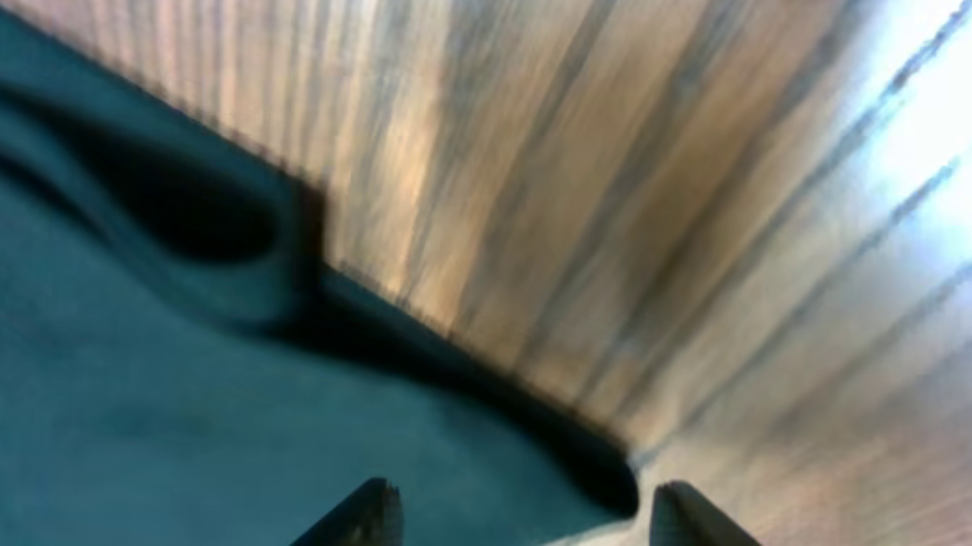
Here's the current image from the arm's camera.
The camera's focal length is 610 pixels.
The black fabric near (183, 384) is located 8.6 cm from the end effector's fingertips.
